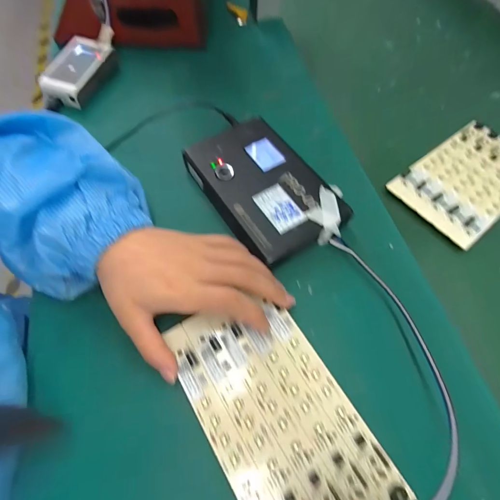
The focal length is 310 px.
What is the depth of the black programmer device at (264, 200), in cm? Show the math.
Edge pixels: (222, 130), (307, 246)
Real size ≈ 14.5 cm
Size in the image = sqrt((307 - 222)^2 + (246 - 130)^2) = 144 px
Depth = focal length * real size / size in the image = 310 * 14.5 / 144 = 31.2 cm
